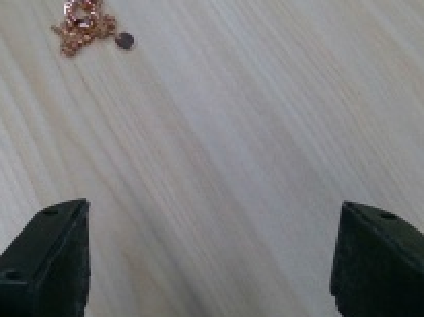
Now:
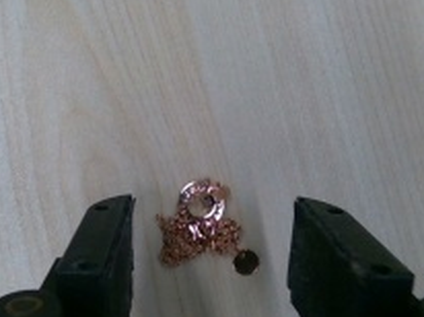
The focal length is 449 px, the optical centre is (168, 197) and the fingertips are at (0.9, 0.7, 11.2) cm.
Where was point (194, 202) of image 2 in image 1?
[77, 8]
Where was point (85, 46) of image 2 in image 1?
out of view
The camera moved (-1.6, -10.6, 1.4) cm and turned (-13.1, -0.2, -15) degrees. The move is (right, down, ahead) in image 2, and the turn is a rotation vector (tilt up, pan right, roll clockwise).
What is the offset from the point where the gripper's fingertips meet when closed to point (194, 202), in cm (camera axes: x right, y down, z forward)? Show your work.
Same point in image 1: (77, 8)
Lens distortion: small
With the camera's turn undone = (77, 8) rotated by (13.1, 0.2, 15) degrees = (140, -148)
Disparity in y = -148 - 202 = -350 px
Pixels from centre = -148 - 197 = -345 px
Depth = (focal length * move down - pixels from centre * move ahead) / disparity = (449 * (-10.6) - (-345) * 1.4) / (-350) = (-4759.4 - (-483)) / (-350) = -4276.4 / (-350) = 12.2 cm
Right of the camera = (x - centre x) * depth / focal length = (194 - 168) * 12.2 / 449 = 0.7 cm
Down from the camera = (y - centre y) * depth / focal length = (202 - 197) * 12.2 / 449 = 0.1 cm
From the fingertips = (right, down, depth) - fingertips = (0.7, 0.1, 12.2) - (0.9, 0.7, 11.2) = (-0.2, -0.6, 1.0) cm
If I closed now, would that point be between the fingertips? maybe
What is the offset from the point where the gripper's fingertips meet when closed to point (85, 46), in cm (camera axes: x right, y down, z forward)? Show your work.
Same point in image 1: out of view, so can't triangulate
Depth ~ 12.1 cm
Right of the camera = (x - centre x) * depth / focal length = (85 - 168) * 12.1 / 449 = -2.2 cm
Down from the camera = (y - centre y) * depth / focal length = (46 - 197) * 12.1 / 449 = -4.1 cm
From the fingertips = (right, down, depth) - fingertips = (-2.2, -4.1, 12.1) - (0.9, 0.7, 11.2) = (-3.1, -4.8, 0.9) cm
If I closed now, would that point be between the fingertips? no
